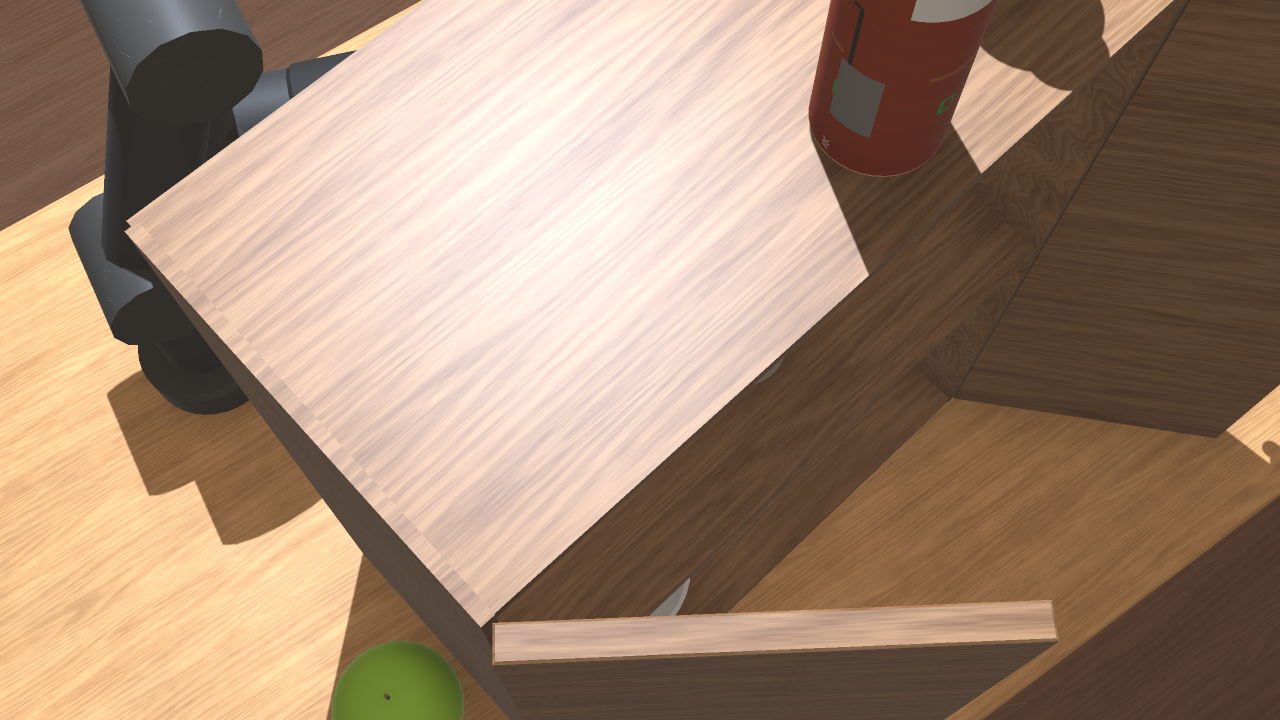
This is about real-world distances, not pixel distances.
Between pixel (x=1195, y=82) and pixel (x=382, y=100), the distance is 14.2 inches.
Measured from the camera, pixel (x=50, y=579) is 37.7 inches away.
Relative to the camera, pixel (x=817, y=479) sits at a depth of 38.6 inches.
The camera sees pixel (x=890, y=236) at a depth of 20.4 inches.
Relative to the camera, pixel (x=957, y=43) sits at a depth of 17.6 inches.
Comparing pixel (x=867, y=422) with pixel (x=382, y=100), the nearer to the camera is pixel (x=382, y=100).
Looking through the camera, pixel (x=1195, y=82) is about 24.5 inches away.
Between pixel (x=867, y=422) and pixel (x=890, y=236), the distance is 19.4 inches.
